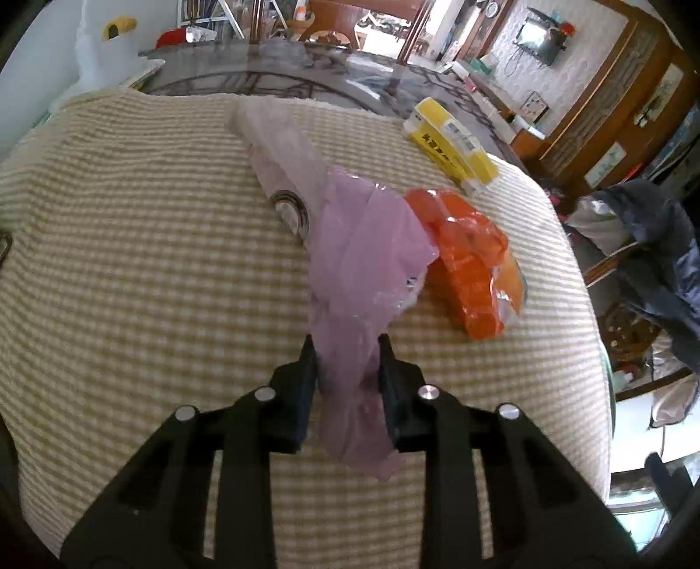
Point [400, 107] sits 12.7 in from the camera.
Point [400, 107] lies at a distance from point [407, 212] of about 11.6 in.
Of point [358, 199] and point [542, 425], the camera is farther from point [542, 425].
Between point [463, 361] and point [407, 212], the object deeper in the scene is point [463, 361].
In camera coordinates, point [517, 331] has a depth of 7.5 in.
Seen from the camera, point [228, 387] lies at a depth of 4.9 in.
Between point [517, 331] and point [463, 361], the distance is 2.7 in.
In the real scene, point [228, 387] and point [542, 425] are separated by 9.3 in, point to point.
